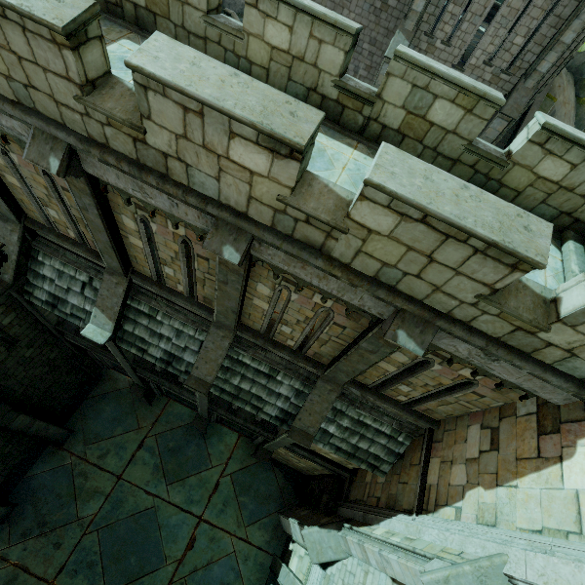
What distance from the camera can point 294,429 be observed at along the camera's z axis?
28.3ft

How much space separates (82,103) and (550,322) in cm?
686

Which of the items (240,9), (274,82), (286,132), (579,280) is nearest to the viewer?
(286,132)

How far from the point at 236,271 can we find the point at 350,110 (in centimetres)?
394

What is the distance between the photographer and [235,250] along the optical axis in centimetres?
486

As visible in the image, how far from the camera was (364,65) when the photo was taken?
20729mm

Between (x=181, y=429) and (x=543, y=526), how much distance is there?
15.3 meters

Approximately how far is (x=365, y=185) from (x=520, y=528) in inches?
242

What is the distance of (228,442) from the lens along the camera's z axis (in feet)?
53.6

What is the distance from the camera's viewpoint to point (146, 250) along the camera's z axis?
7.25 metres

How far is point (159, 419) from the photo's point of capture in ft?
52.9

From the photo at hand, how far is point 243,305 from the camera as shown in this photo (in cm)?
755

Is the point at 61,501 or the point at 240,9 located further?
the point at 240,9

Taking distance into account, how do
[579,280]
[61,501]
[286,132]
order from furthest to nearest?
[61,501], [579,280], [286,132]

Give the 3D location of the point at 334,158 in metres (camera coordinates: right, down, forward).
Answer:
(0.82, -2.58, 6.06)

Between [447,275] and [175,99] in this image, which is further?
[447,275]

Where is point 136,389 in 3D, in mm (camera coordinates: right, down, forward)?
(-7074, 4390, 14022)

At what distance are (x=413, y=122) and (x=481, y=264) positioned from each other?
3.66 m

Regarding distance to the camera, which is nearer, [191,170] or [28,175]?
[191,170]

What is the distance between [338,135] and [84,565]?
734 inches

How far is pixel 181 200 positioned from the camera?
4902 mm

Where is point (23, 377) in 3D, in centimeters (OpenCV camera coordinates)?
(-1026, 326, 1186)

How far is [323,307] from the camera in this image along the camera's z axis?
20.4ft
